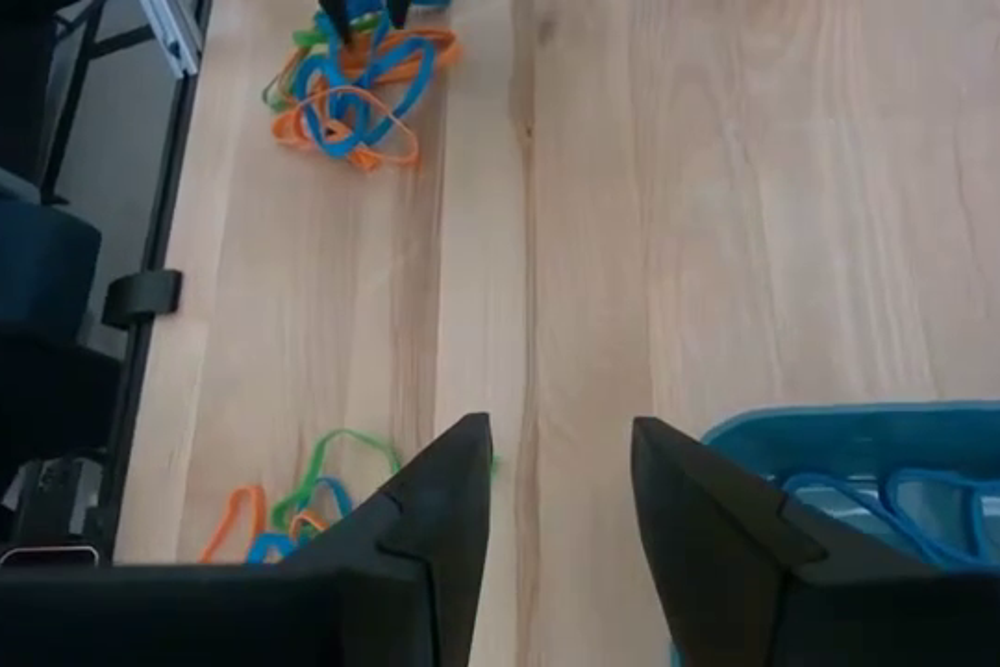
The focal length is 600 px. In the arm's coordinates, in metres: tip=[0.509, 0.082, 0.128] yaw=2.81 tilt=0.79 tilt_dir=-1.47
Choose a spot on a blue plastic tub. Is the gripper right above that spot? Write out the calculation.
Blue plastic tub: at (986, 441)
Spot straight below the gripper: (672, 493)
Error right in the picture ≈ 0.090 m
Error up in the picture ≈ 0.009 m
Picture right, in the arm's axes = (cos(yaw), sin(yaw)) = (cos(2.81), sin(2.81)) = (-0.946, 0.326)
Picture up, in the arm's axes = (-sin(yaw), cos(yaw)) = (-0.326, -0.946)
Move = error right * picture right + error up * picture up = 0.090 * (-0.946, 0.326) + 0.009 * (-0.326, -0.946) = (-0.088, 0.021) m
Target = tip + move = (0.509, 0.082) + (-0.088, 0.021) = (0.421, 0.103) m
Distance to move = sqrt((-0.088)^2 + 0.021^2) = 0.090 m
Lined up (within 0.02 m)? 0.090 >= 0.02, so no
